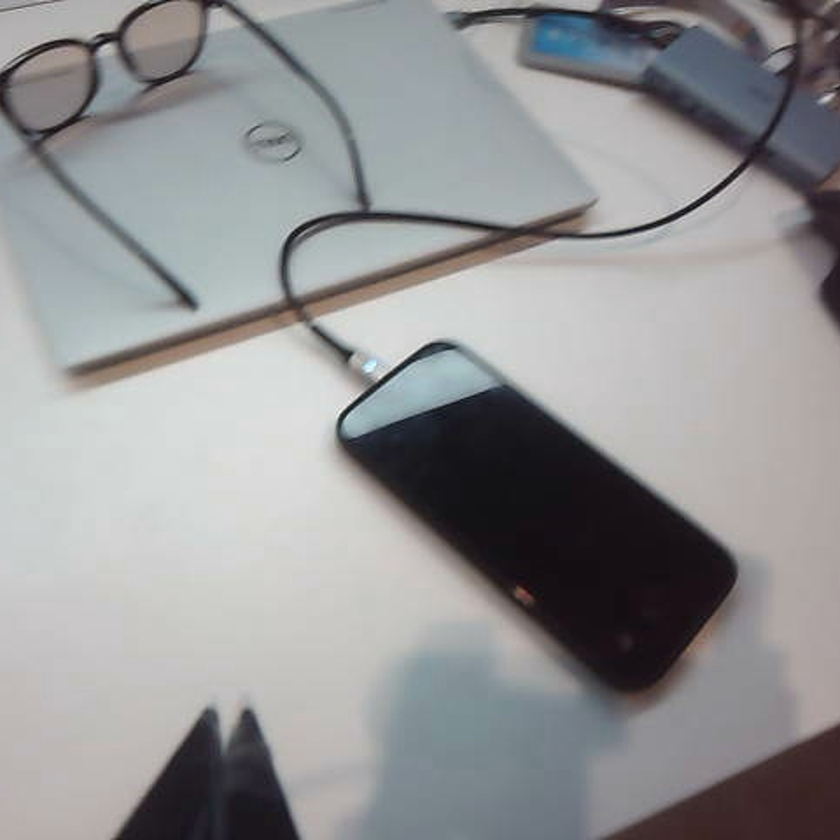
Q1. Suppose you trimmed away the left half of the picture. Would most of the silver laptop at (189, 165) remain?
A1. no

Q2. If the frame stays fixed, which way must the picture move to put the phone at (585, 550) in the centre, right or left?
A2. left

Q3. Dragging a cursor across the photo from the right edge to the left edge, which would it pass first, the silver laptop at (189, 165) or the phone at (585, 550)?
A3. the phone

